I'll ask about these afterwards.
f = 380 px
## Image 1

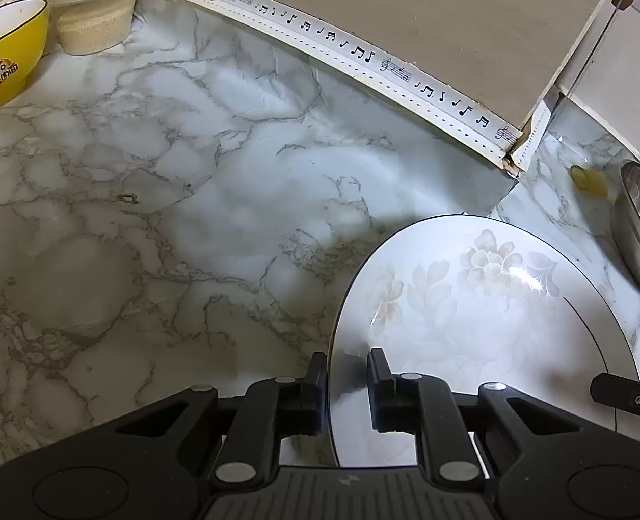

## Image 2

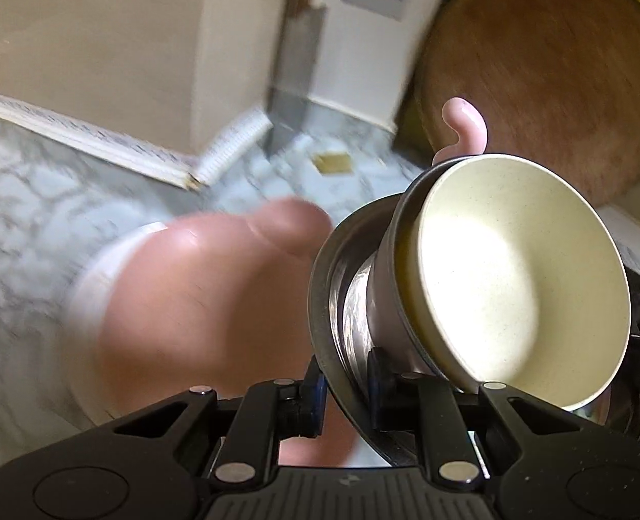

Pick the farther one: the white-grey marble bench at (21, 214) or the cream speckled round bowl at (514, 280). the white-grey marble bench
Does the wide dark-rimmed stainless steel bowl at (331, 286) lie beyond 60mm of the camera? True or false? true
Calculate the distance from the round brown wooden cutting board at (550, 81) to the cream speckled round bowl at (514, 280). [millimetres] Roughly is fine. 367mm
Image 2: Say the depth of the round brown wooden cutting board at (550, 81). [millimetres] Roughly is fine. 375mm
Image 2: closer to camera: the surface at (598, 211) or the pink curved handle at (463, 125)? the pink curved handle at (463, 125)
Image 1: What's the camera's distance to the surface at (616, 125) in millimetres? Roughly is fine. 334mm
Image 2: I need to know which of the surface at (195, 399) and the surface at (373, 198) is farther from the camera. the surface at (373, 198)
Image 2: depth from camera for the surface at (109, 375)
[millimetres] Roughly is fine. 224mm
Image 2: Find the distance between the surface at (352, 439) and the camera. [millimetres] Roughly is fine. 213mm
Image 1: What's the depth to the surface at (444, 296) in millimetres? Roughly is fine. 200mm
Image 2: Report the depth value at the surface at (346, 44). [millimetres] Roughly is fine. 442mm
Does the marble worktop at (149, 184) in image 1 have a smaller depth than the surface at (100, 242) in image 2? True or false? true
